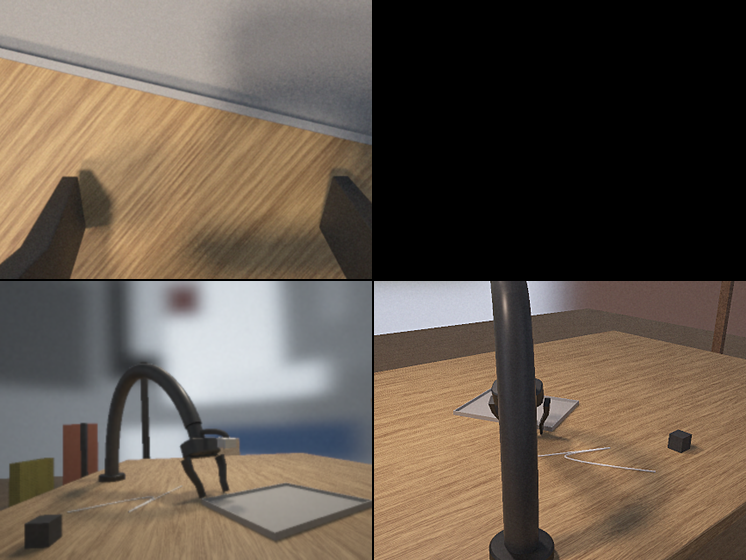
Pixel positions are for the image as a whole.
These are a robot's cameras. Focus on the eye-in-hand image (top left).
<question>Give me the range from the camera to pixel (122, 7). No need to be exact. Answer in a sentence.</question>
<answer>Pixel (122, 7) sits about 102 mm away.</answer>
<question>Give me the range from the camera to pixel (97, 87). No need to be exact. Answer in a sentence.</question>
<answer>Pixel (97, 87) sits about 107 mm away.</answer>
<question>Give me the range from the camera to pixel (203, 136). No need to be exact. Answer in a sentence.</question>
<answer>Pixel (203, 136) sits about 111 mm away.</answer>
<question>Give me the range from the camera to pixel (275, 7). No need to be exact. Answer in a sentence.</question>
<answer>Pixel (275, 7) sits about 105 mm away.</answer>
